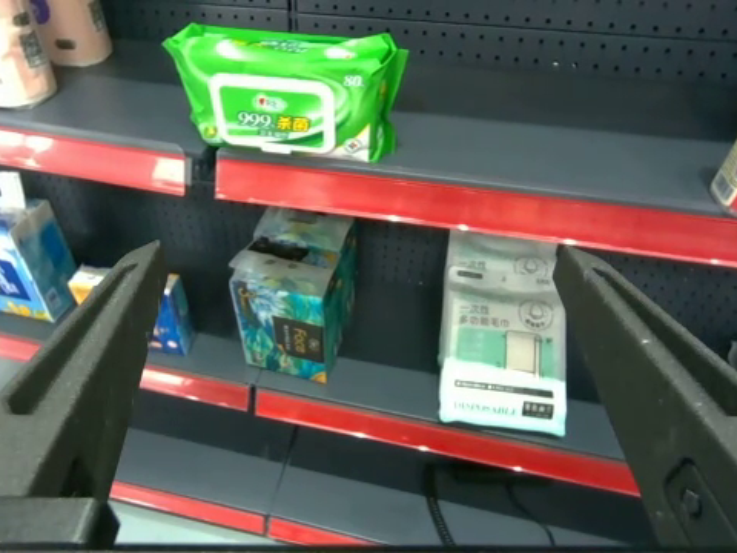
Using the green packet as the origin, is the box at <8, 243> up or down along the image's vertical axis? Down.
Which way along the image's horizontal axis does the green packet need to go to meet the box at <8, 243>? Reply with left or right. Left.
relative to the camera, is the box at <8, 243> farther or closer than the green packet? Farther.
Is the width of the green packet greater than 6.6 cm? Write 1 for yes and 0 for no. 1
